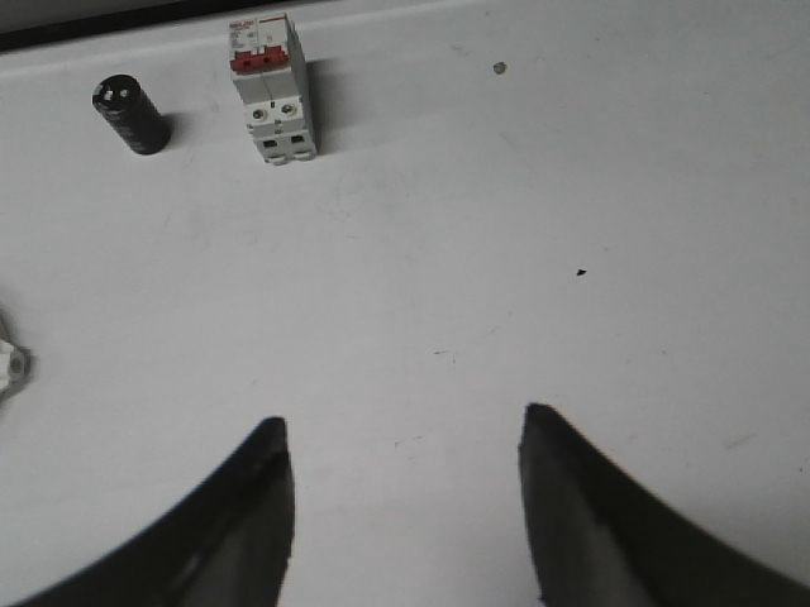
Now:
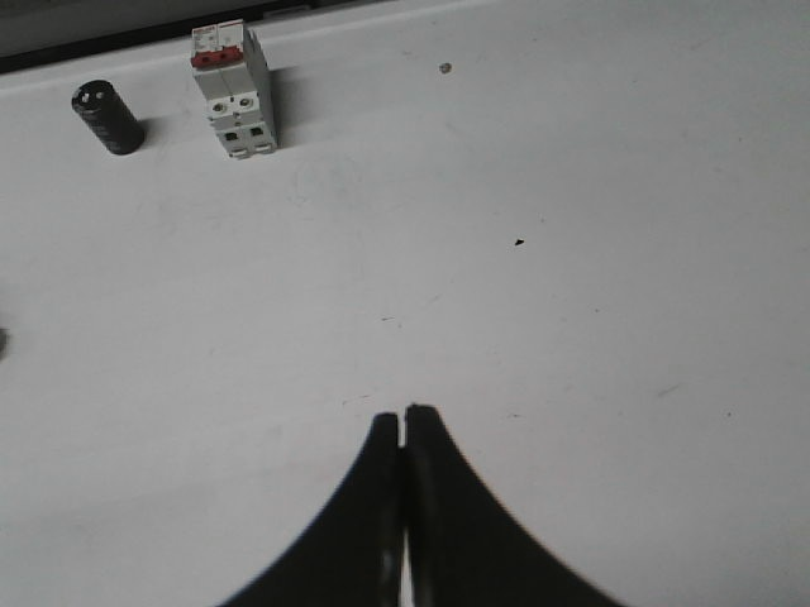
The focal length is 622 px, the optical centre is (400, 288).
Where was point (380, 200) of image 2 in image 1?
[430, 218]
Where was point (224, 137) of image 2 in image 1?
[262, 144]
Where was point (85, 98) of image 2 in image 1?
[108, 95]
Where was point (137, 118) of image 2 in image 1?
[161, 113]
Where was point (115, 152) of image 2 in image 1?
[139, 152]
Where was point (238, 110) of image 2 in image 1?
[280, 118]
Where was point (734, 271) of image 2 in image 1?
[808, 314]
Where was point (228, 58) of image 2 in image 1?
[272, 62]
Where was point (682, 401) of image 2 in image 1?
[753, 456]
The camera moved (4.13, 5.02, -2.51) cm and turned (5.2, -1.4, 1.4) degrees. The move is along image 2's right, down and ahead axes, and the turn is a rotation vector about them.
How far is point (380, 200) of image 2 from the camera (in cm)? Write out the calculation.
Same point in image 1: (430, 218)
Lens distortion: small
With the camera's turn undone = (430, 218) rotated by (-5.2, 1.4, -1.4) degrees = (444, 274)
Shift in y = 274 - 200 = 74 px
Pixels from centre = 274 - 288 = -14 px
Depth = (focal length * move down - pixels from centre * move ahead) / shift = (622 * 5.02 - (-14) * (-2.51)) / 74 = (3122.44 - 35.14) / 74 = 3087.3 / 74 = 41.7 cm
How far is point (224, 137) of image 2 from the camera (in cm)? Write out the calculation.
Same point in image 1: (262, 144)
Lens distortion: small
With the camera's turn undone = (262, 144) rotated by (-5.2, 1.4, -1.4) degrees = (277, 206)
Shift in y = 206 - 137 = 69 px
Pixels from centre = 206 - 288 = -82 px
Depth = (focal length * move down - pixels from centre * move ahead) / shift = (622 * 5.02 - (-82) * (-2.51)) / 69 = (3122.44 - 205.82) / 69 = 2916.62 / 69 = 42.3 cm
